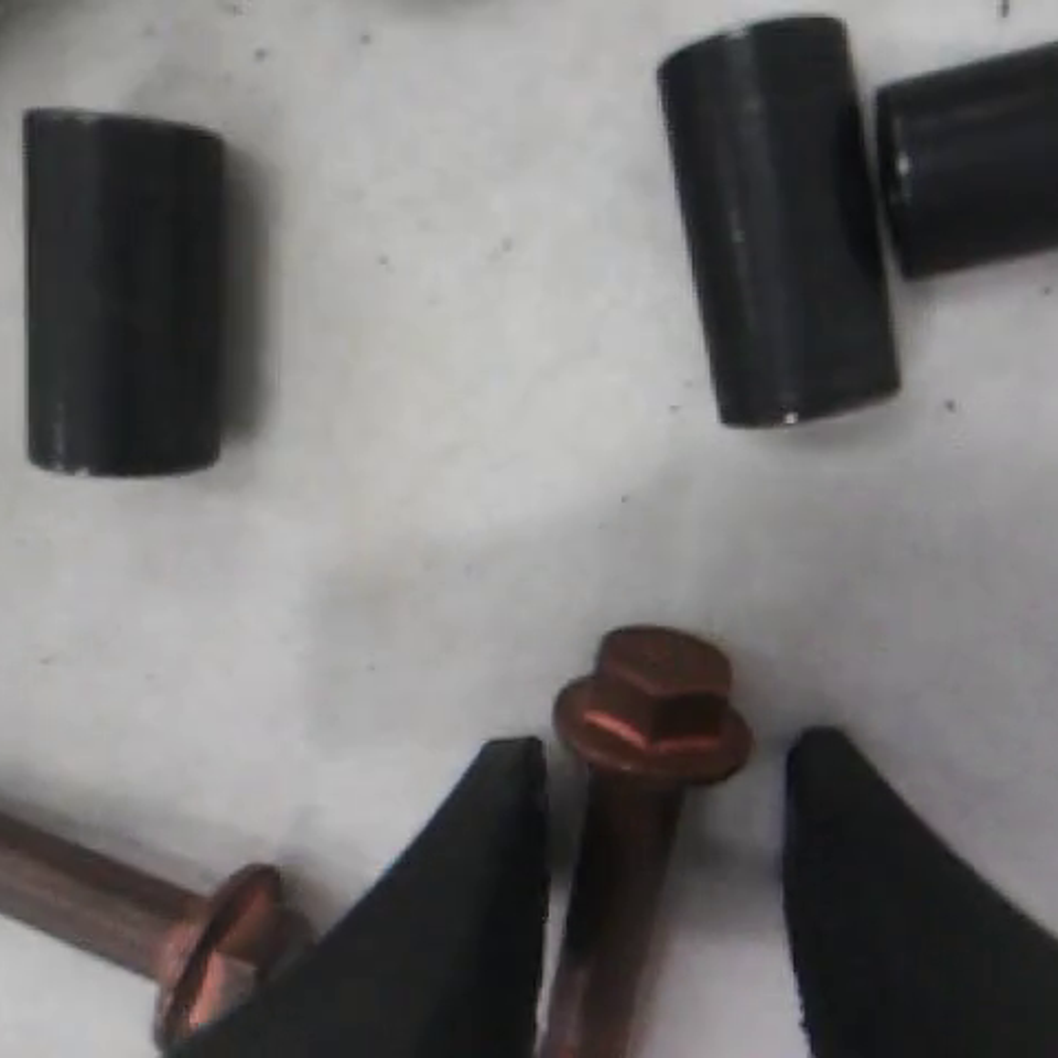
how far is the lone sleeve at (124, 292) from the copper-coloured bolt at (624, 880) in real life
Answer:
0.073 m
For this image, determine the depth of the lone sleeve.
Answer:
0.096 m
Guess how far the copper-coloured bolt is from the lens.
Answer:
0.110 m
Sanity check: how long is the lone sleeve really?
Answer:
0.031 m
